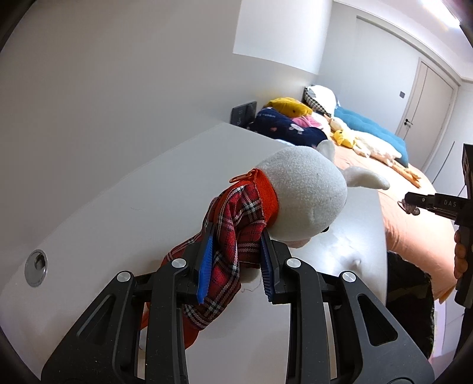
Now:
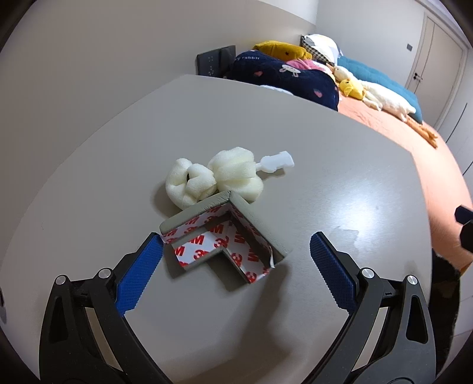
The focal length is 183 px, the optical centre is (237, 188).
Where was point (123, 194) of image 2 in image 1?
[208, 193]
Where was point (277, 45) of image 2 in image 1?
[287, 104]
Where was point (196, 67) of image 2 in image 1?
[230, 117]
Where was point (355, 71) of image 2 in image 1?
[349, 121]
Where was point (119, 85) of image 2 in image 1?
[186, 122]
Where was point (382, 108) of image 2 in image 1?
[370, 155]
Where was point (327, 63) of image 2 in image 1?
[324, 113]
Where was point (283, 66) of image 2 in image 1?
[291, 124]
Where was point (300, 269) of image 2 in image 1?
hidden
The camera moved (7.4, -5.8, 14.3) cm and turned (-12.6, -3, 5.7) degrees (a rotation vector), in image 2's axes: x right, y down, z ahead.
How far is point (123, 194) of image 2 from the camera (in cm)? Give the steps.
In image 1: (208, 193)
Lens distortion: too large to triangulate
Depth by eye ≈ 15.0 cm
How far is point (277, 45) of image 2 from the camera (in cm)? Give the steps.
In image 1: (287, 104)
Lens distortion: too large to triangulate
Depth by eye ≈ 47.1 cm
